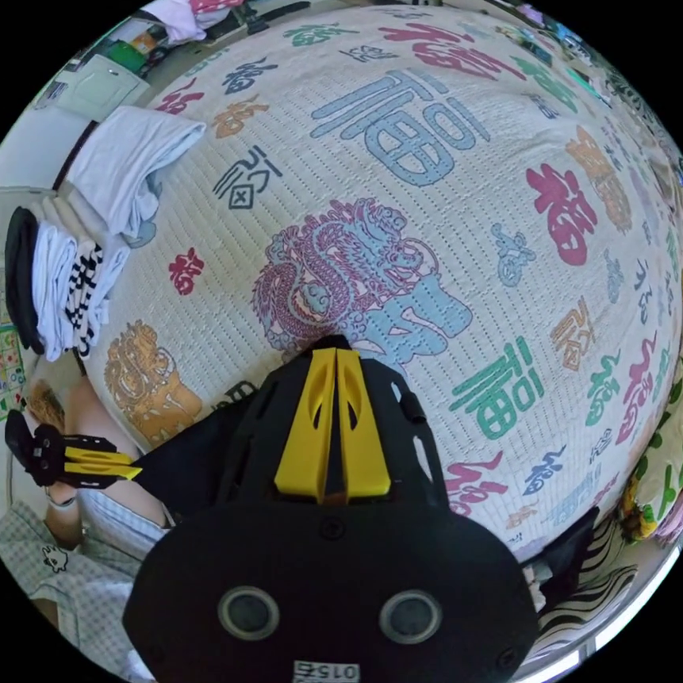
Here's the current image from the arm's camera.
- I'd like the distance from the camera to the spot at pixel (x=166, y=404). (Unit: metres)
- ~0.203 m
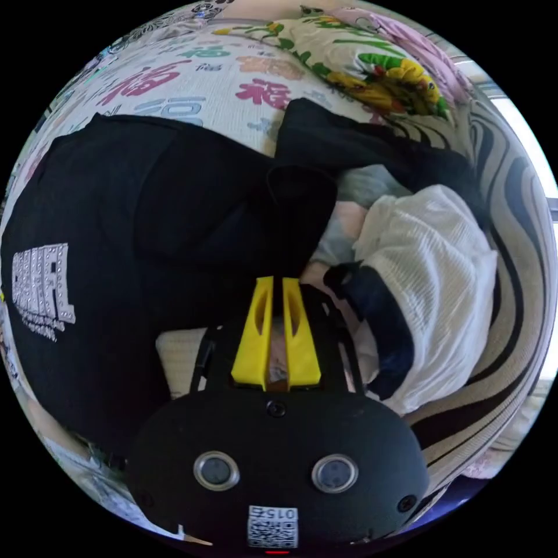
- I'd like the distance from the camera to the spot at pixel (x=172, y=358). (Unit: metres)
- ~0.152 m
